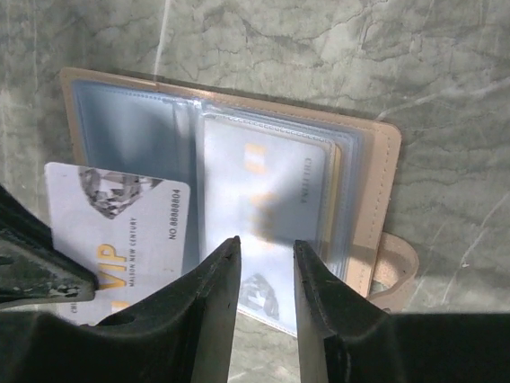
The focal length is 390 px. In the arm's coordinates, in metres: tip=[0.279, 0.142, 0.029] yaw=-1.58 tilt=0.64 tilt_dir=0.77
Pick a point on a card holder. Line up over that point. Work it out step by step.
Card holder: pixel (143, 121)
Going straight down, the gripper lands at: (276, 237)
Error right in the picture ≈ -0.065 m
Error up in the picture ≈ 0.039 m
Picture right, in the arm's axes = (cos(yaw), sin(yaw)) = (cos(-1.58), sin(-1.58)) = (-0.009, -1.000)
Picture up, in the arm's axes = (-sin(yaw), cos(yaw)) = (1.000, -0.009)
Move = error right · picture right + error up · picture up = -0.065 · (-0.009, -1.000) + 0.039 · (1.000, -0.009) = (0.040, 0.065) m
New position = tip + move = (0.279, 0.142) + (0.040, 0.065) = (0.319, 0.207) m
Length of the move = √(0.040² + 0.065²) = 0.076 m
Lined up to begin with (within 0.02 m)? 0.076 ≥ 0.02, so no
